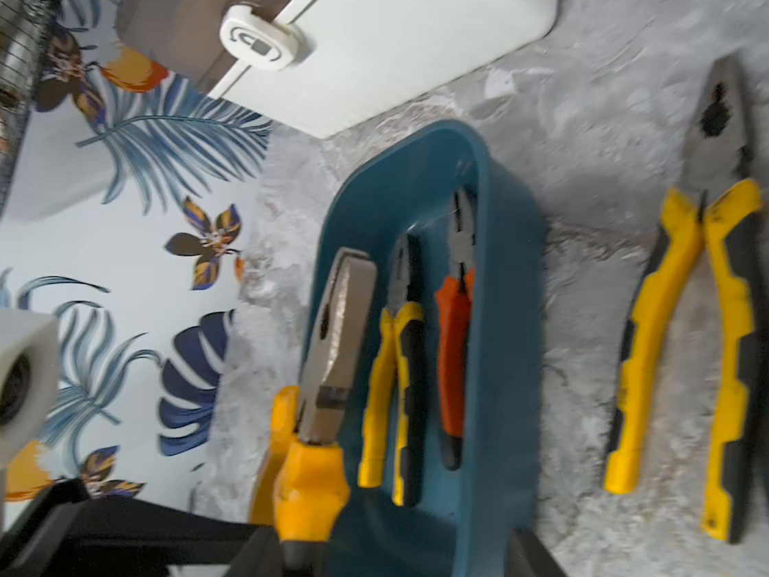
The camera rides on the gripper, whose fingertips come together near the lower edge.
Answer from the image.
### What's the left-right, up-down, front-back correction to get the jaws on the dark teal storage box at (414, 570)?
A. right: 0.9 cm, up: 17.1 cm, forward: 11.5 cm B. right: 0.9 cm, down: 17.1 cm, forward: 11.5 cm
B

